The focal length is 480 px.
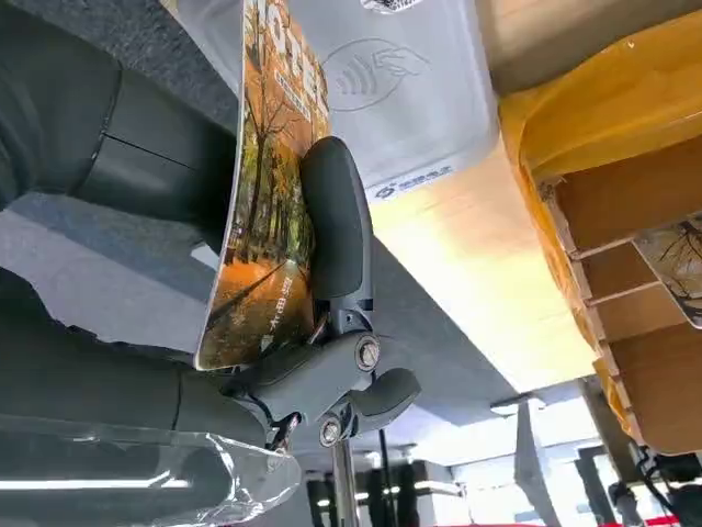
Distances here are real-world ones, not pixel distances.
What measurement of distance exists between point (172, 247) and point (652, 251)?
1469 mm

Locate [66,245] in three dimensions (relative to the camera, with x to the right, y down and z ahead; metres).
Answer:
(-0.872, -0.056, 1.392)

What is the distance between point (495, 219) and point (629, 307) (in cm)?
8.9

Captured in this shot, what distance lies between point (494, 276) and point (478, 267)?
2.0 centimetres

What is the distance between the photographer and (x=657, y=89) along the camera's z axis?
0.568ft

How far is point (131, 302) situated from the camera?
1714 millimetres

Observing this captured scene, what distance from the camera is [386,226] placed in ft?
0.982

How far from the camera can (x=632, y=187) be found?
192mm

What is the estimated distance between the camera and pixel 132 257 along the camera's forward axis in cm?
148.9

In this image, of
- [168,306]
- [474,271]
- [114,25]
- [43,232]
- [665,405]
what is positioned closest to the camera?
[665,405]

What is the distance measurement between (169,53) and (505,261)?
0.908 metres

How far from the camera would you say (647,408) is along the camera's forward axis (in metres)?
0.258

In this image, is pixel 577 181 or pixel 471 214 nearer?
pixel 577 181

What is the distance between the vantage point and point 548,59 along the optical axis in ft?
0.684

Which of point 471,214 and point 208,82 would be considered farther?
point 208,82

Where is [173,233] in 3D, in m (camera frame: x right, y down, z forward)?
(-0.545, -0.093, 1.424)

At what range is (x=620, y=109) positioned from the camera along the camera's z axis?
0.177m

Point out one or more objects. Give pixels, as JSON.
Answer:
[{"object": "card", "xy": [270, 186]}]
